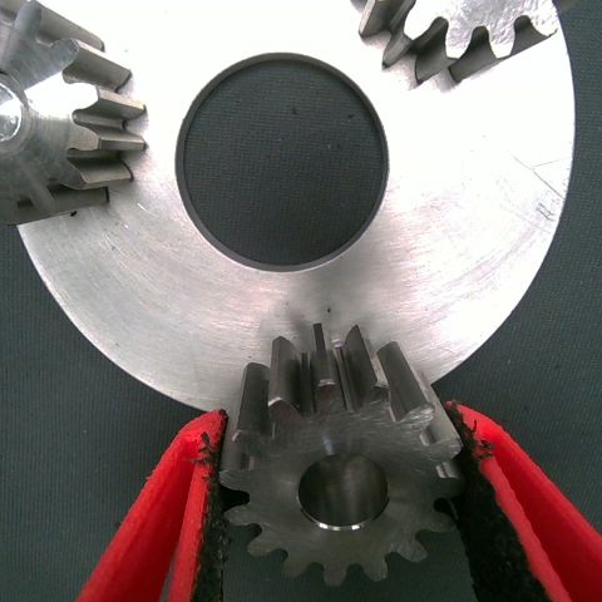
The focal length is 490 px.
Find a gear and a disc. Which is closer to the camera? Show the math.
Gear: pixel (341, 448), depth ~ 7.7 cm
Disc: pixel (449, 251), depth ~ 12.2 cm
Comparison: 7.7 < 12.2
Closer: gear
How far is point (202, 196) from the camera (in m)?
0.124
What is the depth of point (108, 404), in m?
0.141
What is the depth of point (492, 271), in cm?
12.4
